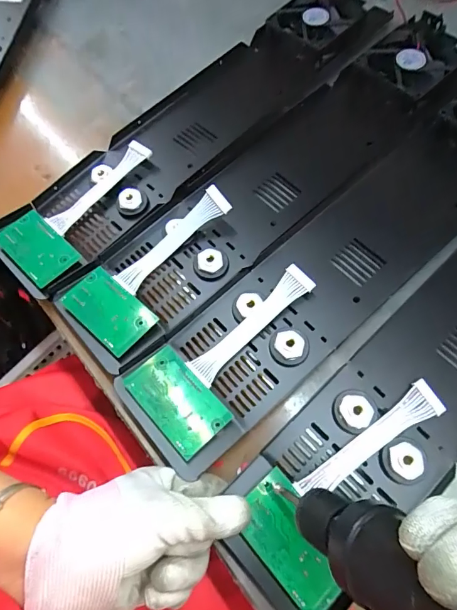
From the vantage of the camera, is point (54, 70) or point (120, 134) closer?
point (120, 134)

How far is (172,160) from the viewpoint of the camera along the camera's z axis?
400mm

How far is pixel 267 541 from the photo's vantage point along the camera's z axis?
0.25 metres

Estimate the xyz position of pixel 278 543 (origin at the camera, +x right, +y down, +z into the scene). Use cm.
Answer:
(3.1, 14.9, 25.3)

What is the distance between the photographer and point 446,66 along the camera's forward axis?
0.39 metres

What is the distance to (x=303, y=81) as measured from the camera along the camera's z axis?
41.1cm

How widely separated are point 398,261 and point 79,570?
1.007 feet

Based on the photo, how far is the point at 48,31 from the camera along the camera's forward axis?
1.811ft

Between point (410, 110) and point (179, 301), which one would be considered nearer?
point (179, 301)

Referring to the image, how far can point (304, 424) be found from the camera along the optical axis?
0.952 feet

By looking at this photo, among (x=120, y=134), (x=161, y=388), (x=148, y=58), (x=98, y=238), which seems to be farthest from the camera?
(x=148, y=58)

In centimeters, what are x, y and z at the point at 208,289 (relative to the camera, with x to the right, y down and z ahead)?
(-1.7, -1.3, 34.2)

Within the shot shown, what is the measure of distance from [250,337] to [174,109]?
0.27 metres

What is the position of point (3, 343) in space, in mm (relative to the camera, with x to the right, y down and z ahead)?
(-450, 78, 791)

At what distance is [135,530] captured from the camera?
0.721ft

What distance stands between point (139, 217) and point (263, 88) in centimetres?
18.9

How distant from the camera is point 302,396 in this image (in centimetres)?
29.7

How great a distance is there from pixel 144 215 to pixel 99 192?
0.05 metres

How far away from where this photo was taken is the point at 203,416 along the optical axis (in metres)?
0.29

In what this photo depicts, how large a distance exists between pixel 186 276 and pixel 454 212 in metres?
0.24

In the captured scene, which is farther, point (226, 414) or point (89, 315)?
point (89, 315)

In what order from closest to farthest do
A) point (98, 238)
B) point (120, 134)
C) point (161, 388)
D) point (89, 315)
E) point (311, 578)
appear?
point (311, 578), point (161, 388), point (89, 315), point (98, 238), point (120, 134)

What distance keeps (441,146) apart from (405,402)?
0.24 m
